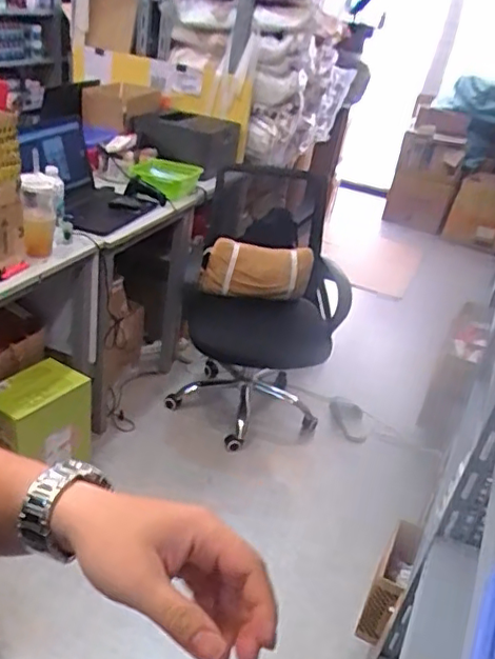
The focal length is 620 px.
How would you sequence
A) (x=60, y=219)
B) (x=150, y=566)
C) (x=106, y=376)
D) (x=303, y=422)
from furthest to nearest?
(x=303, y=422) > (x=106, y=376) > (x=60, y=219) > (x=150, y=566)

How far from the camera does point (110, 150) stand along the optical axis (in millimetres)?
2258

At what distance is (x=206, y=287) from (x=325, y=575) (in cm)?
103.6

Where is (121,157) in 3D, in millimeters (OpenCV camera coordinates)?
(-450, -607, 2239)

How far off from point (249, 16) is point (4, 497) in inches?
94.04

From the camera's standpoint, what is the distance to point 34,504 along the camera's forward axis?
14.02 inches

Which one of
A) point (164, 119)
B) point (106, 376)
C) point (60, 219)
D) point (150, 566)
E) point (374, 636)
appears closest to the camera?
point (150, 566)

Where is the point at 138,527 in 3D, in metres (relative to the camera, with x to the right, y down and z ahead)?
(-0.062, 0.113, 0.340)

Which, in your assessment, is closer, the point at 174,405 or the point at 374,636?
the point at 374,636

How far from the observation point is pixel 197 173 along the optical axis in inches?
90.47

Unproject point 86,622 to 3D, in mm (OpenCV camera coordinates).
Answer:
(-412, 754, 1493)

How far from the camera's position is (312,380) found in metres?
2.534

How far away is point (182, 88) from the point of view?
2684 millimetres

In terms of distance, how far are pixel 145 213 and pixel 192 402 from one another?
0.731m

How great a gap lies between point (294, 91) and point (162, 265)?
870 mm

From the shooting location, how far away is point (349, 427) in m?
2.334

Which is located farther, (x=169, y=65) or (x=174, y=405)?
(x=169, y=65)

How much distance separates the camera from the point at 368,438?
7.513 ft

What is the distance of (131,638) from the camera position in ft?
4.848

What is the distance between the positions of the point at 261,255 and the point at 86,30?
1.265 metres

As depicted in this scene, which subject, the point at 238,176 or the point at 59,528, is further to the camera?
the point at 238,176

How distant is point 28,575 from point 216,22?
2.055 metres

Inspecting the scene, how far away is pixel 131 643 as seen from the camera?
1.469 meters
